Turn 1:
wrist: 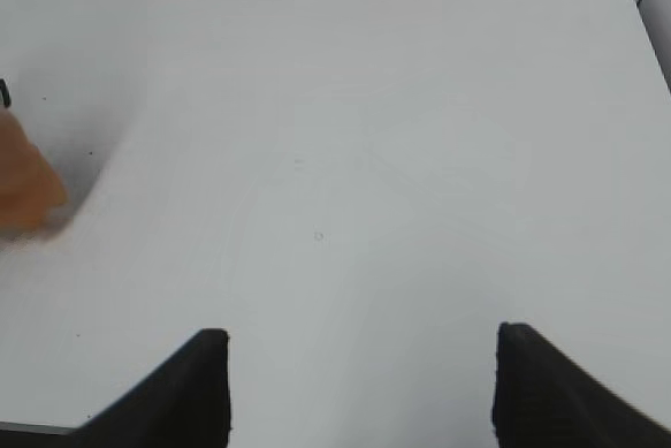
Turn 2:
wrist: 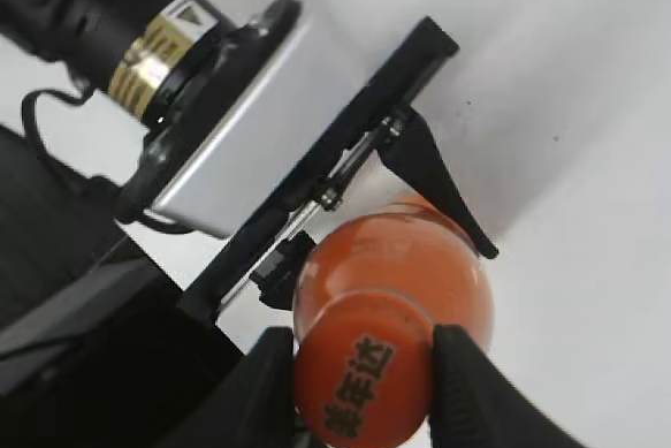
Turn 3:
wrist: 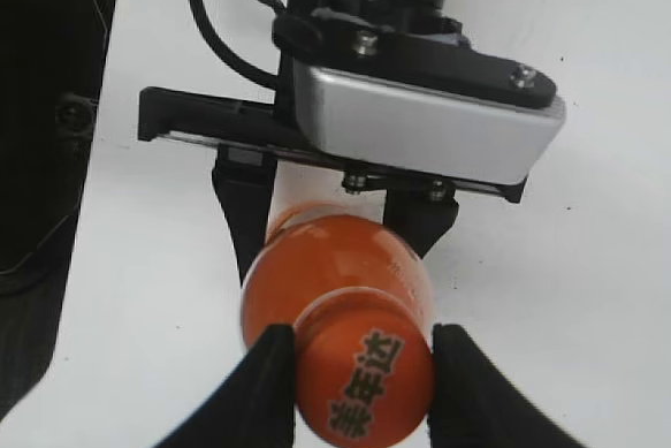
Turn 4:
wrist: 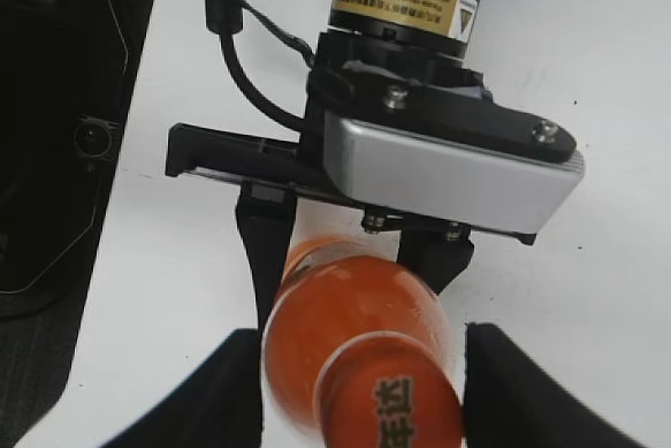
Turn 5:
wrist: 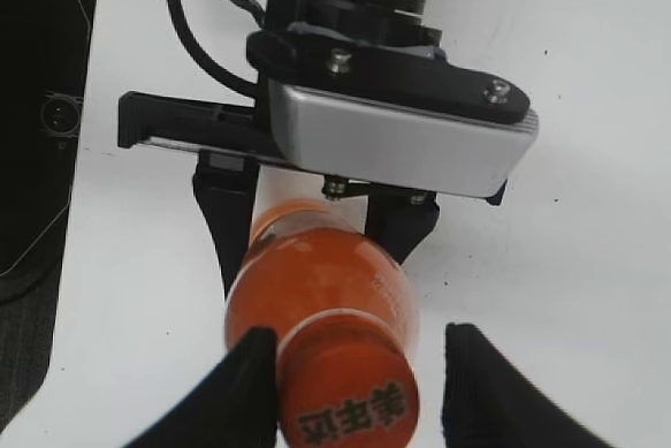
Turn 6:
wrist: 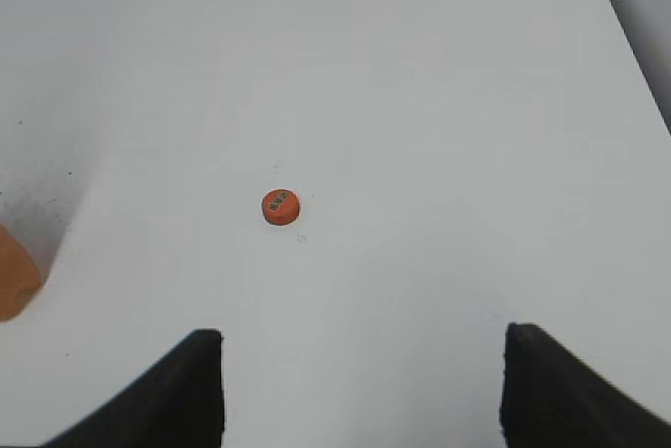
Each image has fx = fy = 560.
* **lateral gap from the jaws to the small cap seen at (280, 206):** 60 mm to the left.
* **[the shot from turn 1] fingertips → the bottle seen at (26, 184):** 345 mm.
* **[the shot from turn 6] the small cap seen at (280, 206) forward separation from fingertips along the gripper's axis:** 307 mm.
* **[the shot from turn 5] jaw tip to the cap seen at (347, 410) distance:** 12 mm.
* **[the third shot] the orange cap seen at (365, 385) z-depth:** 110 mm.
